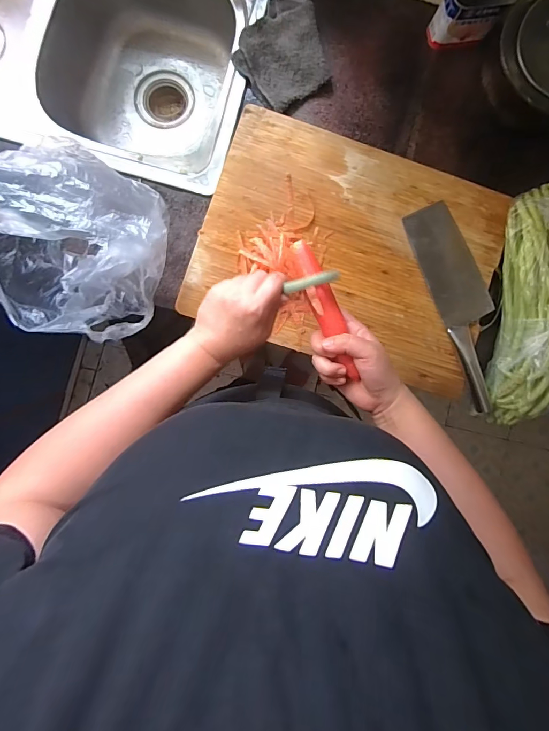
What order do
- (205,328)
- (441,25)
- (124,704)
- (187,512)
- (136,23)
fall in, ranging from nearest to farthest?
(124,704)
(187,512)
(205,328)
(441,25)
(136,23)

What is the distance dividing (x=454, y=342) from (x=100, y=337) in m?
0.501

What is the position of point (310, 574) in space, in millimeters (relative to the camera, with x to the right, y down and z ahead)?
(21, 103, 223)

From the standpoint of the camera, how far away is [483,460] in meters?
1.405

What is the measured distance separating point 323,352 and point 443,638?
0.807 ft

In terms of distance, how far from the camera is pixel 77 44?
563mm

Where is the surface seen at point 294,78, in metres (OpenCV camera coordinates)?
(0.031, -0.443, 0.494)

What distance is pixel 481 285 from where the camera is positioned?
53.1 cm

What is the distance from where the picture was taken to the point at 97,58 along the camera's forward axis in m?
0.605

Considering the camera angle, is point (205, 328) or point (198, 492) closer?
point (198, 492)

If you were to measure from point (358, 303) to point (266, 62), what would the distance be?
1.294ft

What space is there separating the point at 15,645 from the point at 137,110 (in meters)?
0.777

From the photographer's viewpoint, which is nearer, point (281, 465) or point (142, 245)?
point (281, 465)

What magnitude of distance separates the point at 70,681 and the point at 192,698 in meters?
0.051

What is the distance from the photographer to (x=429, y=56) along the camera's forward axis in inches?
19.39

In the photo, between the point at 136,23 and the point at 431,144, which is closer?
the point at 431,144

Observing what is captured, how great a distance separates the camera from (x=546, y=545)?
142.3 cm

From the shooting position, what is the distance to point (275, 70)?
0.492 m

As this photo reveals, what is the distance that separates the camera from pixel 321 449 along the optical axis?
0.887ft

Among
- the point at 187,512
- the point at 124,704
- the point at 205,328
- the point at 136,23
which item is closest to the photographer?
the point at 124,704

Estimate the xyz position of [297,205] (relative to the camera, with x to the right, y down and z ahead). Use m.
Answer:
(0.037, -0.244, 0.518)

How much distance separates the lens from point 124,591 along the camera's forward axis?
21.2cm

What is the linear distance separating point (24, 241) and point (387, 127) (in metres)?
0.561
